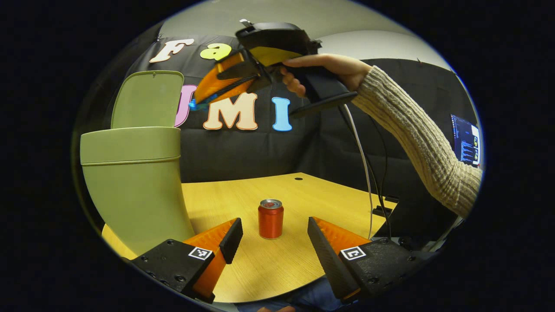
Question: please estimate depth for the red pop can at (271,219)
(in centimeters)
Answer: Estimated at 24.3 cm.

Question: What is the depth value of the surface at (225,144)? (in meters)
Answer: Roughly 0.727 m from the viewpoint.

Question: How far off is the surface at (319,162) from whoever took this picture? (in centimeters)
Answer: 99.5 cm from the camera.

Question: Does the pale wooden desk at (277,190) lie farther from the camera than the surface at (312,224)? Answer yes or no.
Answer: yes

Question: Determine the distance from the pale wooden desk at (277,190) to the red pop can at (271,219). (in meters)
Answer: It's about 0.371 m.

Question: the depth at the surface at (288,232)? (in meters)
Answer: Roughly 0.292 m.

